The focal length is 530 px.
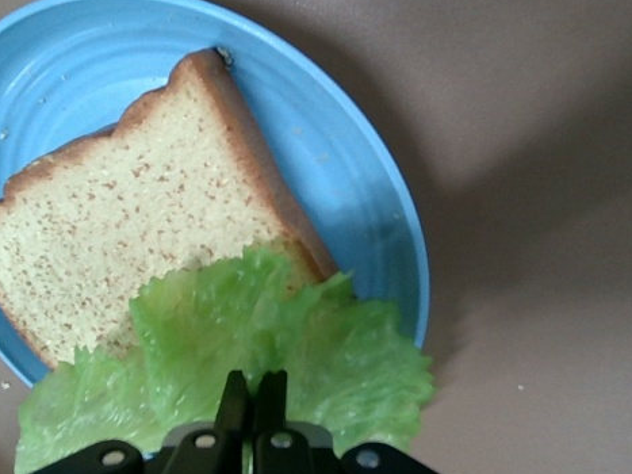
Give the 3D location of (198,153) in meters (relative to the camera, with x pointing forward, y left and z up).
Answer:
(0.170, 0.039, 0.027)

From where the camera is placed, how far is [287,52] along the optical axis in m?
0.15

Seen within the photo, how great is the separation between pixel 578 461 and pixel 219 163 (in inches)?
7.27

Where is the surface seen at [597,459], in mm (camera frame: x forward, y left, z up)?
(216, -112, -88)

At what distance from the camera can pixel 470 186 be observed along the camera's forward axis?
0.18m

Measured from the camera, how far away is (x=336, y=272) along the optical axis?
193 millimetres

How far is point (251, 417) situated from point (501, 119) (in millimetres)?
117

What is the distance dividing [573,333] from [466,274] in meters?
0.04

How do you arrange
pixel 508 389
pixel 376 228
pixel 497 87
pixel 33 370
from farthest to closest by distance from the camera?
pixel 33 370
pixel 508 389
pixel 376 228
pixel 497 87

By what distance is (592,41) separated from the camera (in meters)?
0.15

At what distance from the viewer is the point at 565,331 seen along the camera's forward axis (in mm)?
194

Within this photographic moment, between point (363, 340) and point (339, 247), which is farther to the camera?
point (339, 247)

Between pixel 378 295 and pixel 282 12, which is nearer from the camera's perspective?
pixel 282 12

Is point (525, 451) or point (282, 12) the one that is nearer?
point (282, 12)

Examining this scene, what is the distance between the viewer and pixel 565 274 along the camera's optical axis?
185mm

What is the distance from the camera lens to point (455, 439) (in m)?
0.23

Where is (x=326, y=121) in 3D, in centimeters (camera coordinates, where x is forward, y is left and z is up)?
(17.4, -0.3, 3.9)

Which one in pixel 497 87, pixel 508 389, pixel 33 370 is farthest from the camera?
pixel 33 370

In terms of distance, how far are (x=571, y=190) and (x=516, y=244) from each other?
0.03m

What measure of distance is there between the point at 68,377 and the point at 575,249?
7.11 inches

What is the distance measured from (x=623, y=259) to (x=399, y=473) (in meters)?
0.12

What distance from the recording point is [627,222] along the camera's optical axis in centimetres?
17.2

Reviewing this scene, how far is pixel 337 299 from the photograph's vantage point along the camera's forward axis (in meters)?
0.18
